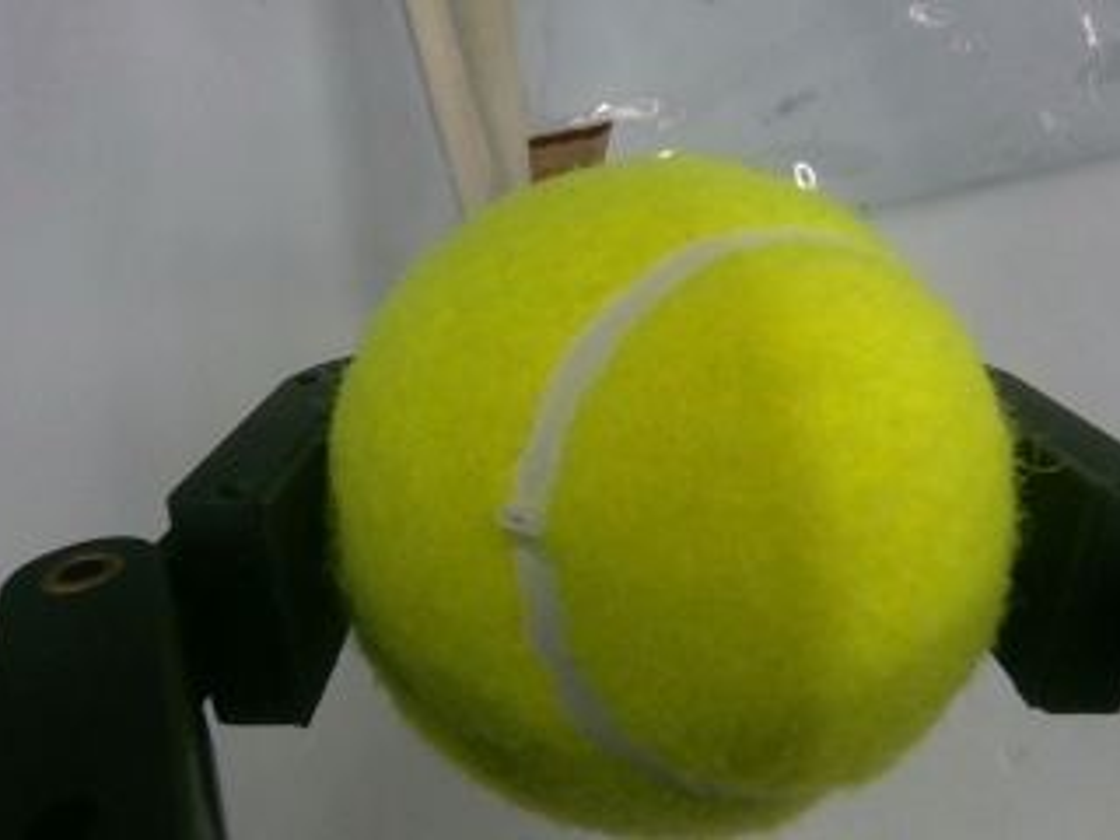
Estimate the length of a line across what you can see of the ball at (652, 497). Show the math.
Actual size ≈ 6.5 cm
Opposite edges: (334, 497), (1013, 497)
Size in the image = 1013 - 334 = 679 px
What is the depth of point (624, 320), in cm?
6.3
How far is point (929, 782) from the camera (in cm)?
17.2
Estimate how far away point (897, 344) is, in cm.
6.7
